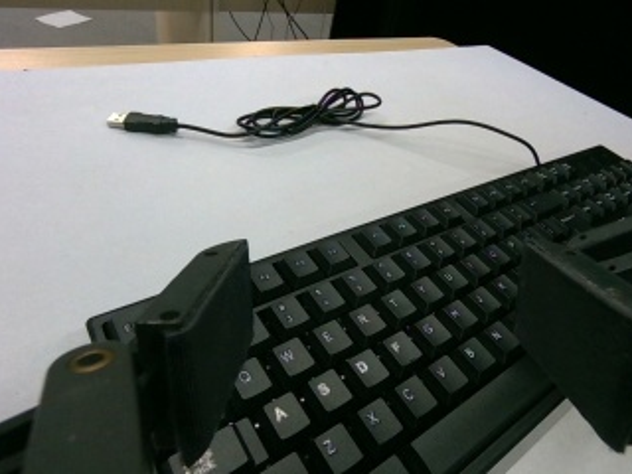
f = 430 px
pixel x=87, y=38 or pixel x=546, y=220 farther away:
pixel x=87, y=38
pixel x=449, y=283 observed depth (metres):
0.212
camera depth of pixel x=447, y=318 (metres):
0.197
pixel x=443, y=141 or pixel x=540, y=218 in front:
pixel x=540, y=218
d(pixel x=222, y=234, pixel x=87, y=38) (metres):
2.152
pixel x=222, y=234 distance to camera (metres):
0.247
